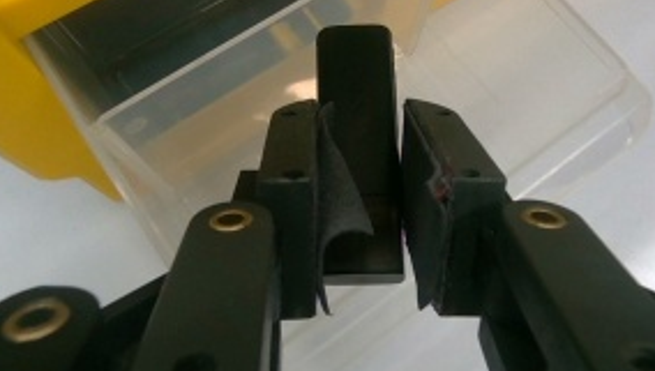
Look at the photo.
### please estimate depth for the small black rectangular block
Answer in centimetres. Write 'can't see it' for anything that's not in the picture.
11.6cm

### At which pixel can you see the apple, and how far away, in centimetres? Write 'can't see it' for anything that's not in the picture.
can't see it

